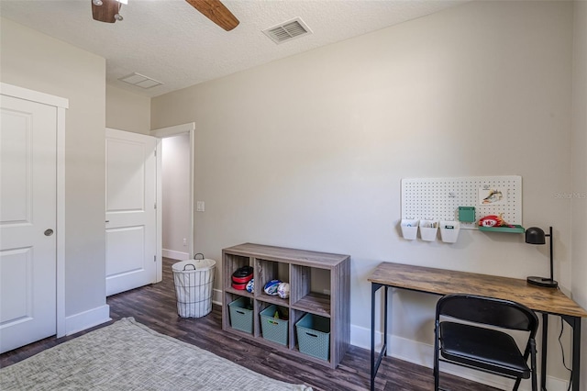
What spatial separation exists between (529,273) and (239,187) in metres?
2.59

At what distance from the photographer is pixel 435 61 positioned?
6.69 feet

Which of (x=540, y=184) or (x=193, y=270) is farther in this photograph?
(x=193, y=270)

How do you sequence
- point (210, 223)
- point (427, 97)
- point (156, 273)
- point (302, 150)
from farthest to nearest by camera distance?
point (156, 273)
point (210, 223)
point (302, 150)
point (427, 97)

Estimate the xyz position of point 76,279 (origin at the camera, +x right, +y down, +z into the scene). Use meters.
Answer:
(-2.11, 0.81, 2.58)

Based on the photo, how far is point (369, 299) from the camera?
7.54ft

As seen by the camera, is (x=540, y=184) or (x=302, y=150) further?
(x=302, y=150)

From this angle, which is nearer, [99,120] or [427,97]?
[427,97]

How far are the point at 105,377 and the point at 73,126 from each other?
2.49 metres

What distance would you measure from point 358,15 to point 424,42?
0.56 meters

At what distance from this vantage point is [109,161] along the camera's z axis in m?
3.33

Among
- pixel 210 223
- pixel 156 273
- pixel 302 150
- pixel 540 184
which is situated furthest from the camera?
pixel 156 273

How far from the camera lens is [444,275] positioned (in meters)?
1.86

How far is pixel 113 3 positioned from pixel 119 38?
3.50 feet

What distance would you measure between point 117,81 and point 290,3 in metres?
2.57

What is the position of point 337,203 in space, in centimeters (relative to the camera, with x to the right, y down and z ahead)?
(41, 7, 242)

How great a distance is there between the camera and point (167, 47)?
2.54 meters

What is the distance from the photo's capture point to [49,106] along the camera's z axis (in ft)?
7.82

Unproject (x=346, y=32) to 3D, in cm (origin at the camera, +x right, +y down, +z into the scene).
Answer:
(45, -140, 229)

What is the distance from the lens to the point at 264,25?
2197 millimetres

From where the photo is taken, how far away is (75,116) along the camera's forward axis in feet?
8.39

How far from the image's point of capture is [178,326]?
104 inches

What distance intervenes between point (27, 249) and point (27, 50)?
171 centimetres
